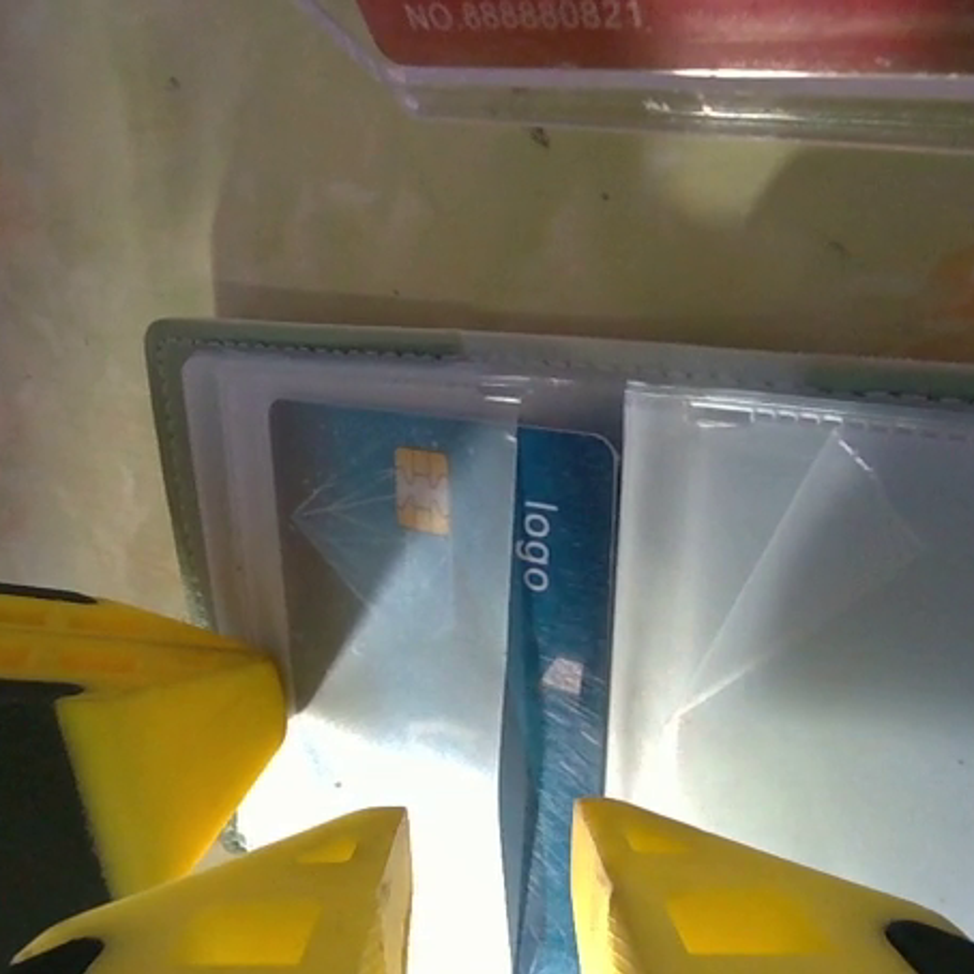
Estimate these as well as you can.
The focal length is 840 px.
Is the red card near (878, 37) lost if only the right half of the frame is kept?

no

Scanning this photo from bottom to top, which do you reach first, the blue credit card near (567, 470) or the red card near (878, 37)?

the blue credit card

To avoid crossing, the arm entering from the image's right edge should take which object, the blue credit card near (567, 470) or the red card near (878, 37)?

the red card

